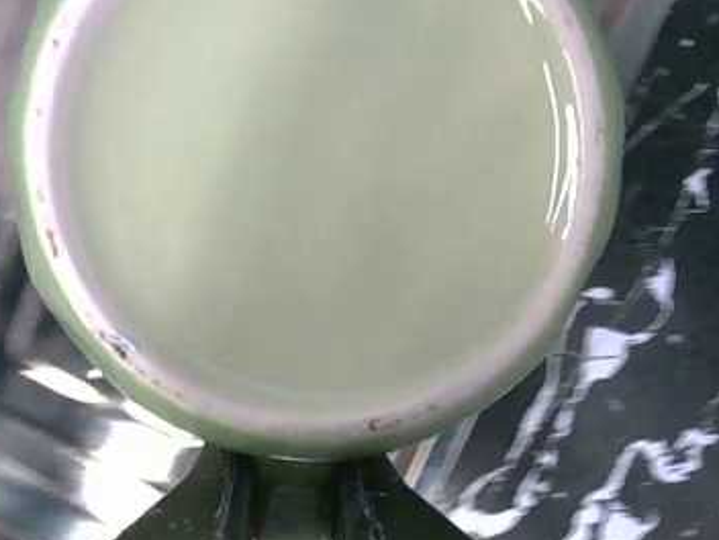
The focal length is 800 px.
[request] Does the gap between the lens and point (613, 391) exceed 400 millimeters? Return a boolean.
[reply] false
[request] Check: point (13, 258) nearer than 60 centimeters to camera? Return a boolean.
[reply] true
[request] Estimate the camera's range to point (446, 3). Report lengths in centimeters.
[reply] 10.2 centimeters
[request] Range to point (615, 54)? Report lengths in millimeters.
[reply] 267 millimeters
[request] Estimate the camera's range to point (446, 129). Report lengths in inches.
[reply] 4.1 inches
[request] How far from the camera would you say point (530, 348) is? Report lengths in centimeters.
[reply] 10.7 centimeters
